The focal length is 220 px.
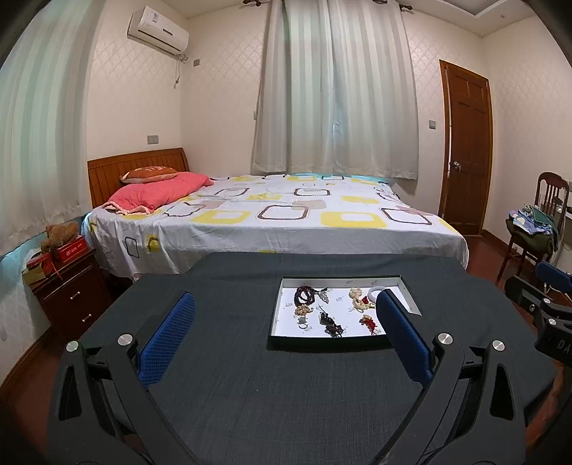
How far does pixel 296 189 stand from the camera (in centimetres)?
147.8

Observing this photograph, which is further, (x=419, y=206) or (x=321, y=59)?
(x=419, y=206)

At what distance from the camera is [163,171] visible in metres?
1.406

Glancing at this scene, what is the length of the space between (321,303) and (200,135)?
2.244m

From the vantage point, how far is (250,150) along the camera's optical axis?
6.929ft

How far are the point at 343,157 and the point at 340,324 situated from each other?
5.900ft

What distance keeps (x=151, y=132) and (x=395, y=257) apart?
2174 mm

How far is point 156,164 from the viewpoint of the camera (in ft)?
5.666

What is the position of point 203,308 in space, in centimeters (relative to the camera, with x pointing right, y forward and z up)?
(-19.8, 48.2, -18.6)

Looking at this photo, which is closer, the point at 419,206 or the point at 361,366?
the point at 361,366

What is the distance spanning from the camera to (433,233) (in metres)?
0.709

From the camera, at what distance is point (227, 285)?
22.66 inches

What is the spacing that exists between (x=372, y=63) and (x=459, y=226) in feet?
6.663

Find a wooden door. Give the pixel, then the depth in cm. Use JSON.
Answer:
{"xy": [466, 150], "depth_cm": 169.3}

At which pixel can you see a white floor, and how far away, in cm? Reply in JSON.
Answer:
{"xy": [286, 304], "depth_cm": 50.0}

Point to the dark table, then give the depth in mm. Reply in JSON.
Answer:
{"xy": [286, 393], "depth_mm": 283}

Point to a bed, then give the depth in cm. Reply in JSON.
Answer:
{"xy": [286, 215], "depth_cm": 94.8}

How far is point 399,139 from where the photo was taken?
178.4cm

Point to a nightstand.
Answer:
[68, 286]

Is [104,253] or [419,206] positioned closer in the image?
[104,253]

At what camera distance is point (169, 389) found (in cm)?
26.4

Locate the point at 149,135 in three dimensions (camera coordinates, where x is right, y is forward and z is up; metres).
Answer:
(-1.286, 1.639, 0.894)
